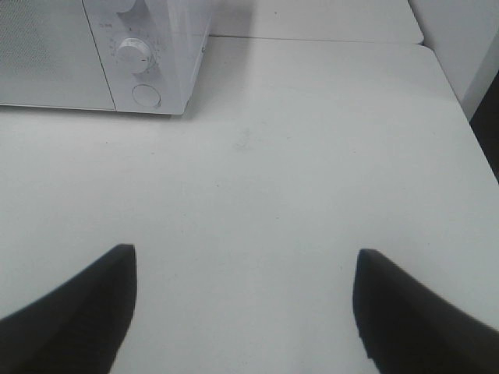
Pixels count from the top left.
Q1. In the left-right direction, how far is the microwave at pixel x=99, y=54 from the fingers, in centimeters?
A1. I'd say 17.0 centimeters left.

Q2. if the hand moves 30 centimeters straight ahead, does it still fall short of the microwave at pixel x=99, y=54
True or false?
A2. True

